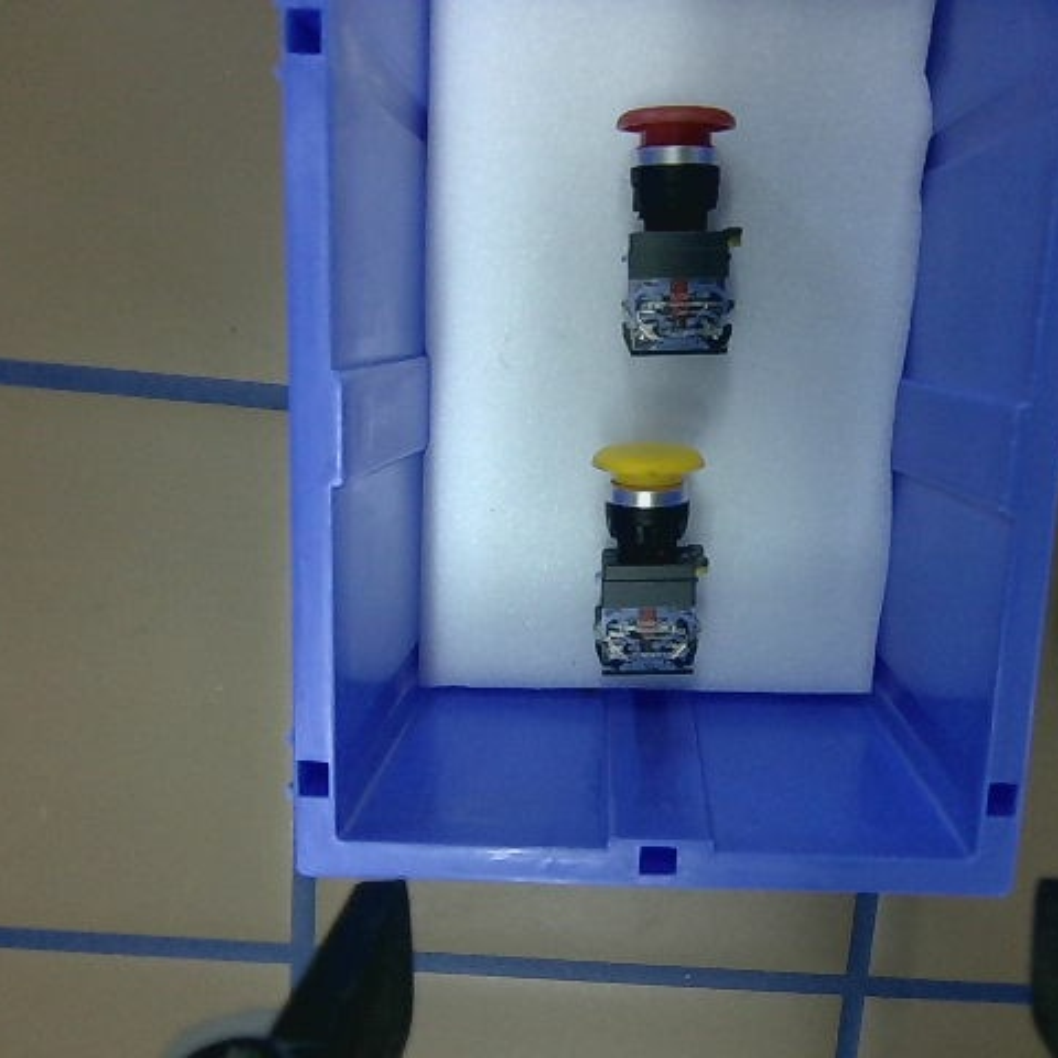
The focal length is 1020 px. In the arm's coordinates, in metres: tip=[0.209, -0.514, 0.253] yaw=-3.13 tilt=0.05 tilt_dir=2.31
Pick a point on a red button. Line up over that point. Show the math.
Red button: pixel (673, 232)
Where the gripper would land: (674, 618)
Error right in the picture ≈ 0.002 m
Error up in the picture ≈ 0.128 m
Picture right, in the arm's axes = (cos(yaw), sin(yaw)) = (cos(-3.13), sin(-3.13)) = (-1.000, -0.012)
Picture up, in the arm's axes = (-sin(yaw), cos(yaw)) = (0.012, -1.000)
Move = error right × picture right + error up × picture up = 0.002 × (-1.000, -0.012) + 0.128 × (0.012, -1.000) = (0.000, -0.128) m
Goal = tip + move = (0.209, -0.514) + (0.000, -0.128) = (0.209, -0.642) m
Length of the move = √(0.000² + (-0.128)²) = 0.128 m
Lined up already (within 0.02 m)? 0.128 ≥ 0.02, so no
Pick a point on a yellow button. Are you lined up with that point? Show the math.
Yellow button: pixel (651, 563)
Where the gripper would land: (674, 618)
Error right in the picture ≈ -0.007 m
Error up in the picture ≈ 0.019 m
Picture right, in the arm's axes = (cos(yaw), sin(yaw)) = (cos(-3.13), sin(-3.13)) = (-1.000, -0.012)
Picture up, in the arm's axes = (-sin(yaw), cos(yaw)) = (0.012, -1.000)
Move = error right × picture right + error up × picture up = -0.007 × (-1.000, -0.012) + 0.019 × (0.012, -1.000) = (0.007, -0.019) m
Goal = tip + move = (0.209, -0.514) + (0.007, -0.019) = (0.216, -0.533) m
Length of the move = √(0.007² + (-0.019)²) = 0.02025 m
Lined up (within 0.02 m)? 0.02025 ≥ 0.02, so no
